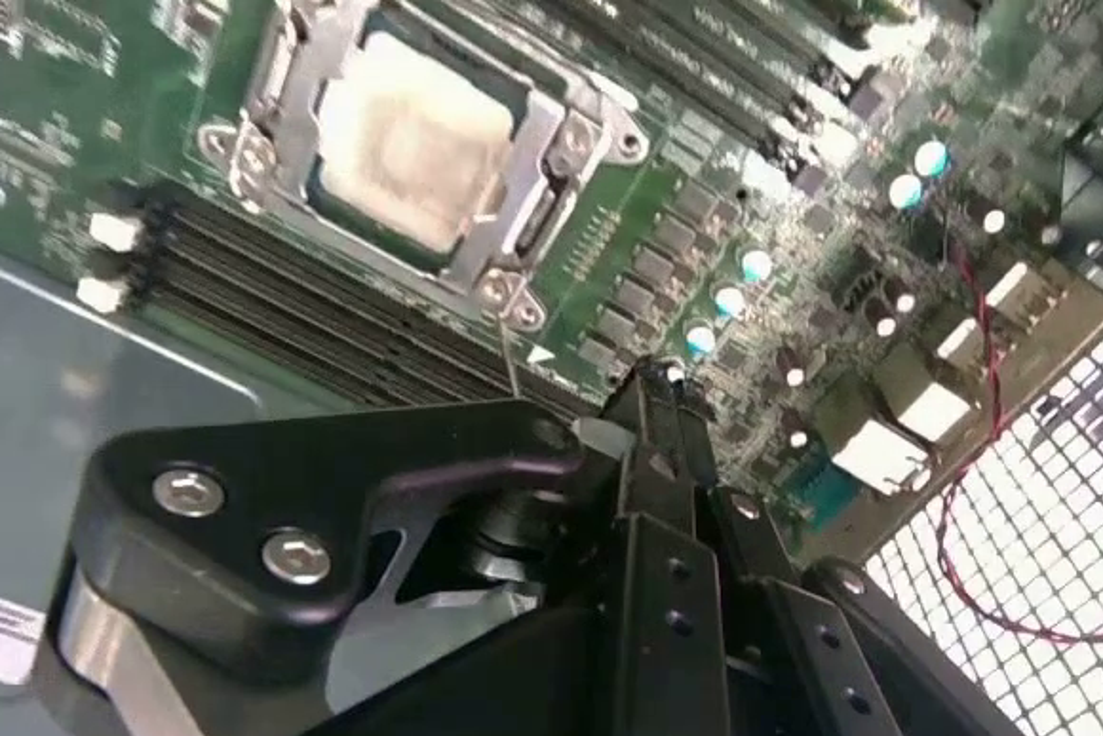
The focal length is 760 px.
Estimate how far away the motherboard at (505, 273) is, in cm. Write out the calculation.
Physical size: about 28.4 cm
Endpoints: (48, 273), (1054, 273)
Size in pixels = 1054 - 48 = 1006 px
Distance from the camera = focal length * physical size / size in pixels = 760 * 28.4 / 1006 = 21.5 cm
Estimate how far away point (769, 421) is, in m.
0.24
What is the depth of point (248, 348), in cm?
22.9
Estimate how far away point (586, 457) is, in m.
0.12
